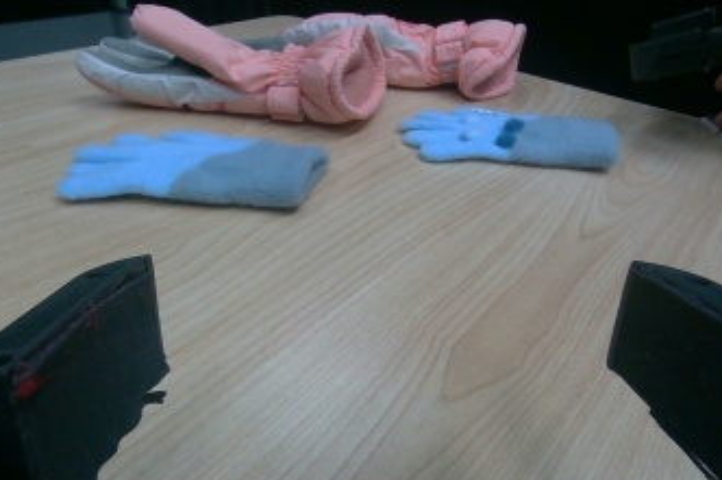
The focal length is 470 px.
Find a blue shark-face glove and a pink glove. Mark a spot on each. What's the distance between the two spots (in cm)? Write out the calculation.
Blue shark-face glove: at (566, 142), depth ≈ 28.8 cm
Pink glove: at (316, 81), depth ≈ 28.6 cm
Offset in the image plane ≈ 15.8 cm
Depth offset = 28.8 - 28.6 = 0.2 cm
Distance = √(offset in the image plane² + depth offset²) = √(15.8² + 0.2²) = 15.8 cm
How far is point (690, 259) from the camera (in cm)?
21.9
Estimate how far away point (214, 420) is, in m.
0.142
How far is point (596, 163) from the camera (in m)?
0.283
